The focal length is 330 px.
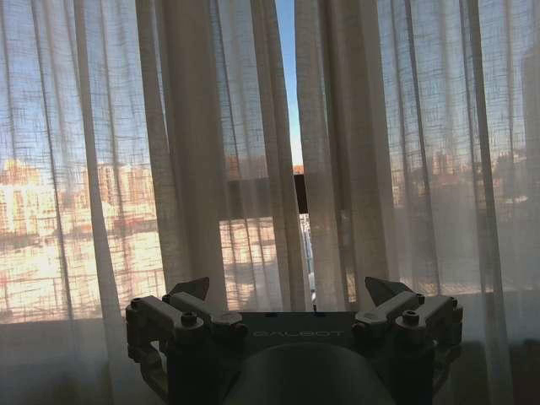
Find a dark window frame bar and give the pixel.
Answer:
[301,192]

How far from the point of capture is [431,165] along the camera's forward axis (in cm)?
98.2

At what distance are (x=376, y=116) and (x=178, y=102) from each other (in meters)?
0.577

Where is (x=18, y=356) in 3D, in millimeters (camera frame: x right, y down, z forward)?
(-824, 488, 1076)

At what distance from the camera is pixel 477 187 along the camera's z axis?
38.57 inches

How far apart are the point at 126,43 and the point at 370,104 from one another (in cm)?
78.8

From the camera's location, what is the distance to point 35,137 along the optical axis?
1.109 meters

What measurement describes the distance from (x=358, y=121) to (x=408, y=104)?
164mm

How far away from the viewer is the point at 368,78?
975 mm

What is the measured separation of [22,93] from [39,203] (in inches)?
15.09

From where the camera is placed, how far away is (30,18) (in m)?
1.121

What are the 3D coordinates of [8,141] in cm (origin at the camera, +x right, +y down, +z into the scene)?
(-88.8, -22.2, 111.1)

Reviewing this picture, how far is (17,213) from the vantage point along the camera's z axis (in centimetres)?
109.8

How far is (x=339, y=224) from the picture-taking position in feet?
3.188

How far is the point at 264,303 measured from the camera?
3.202 feet
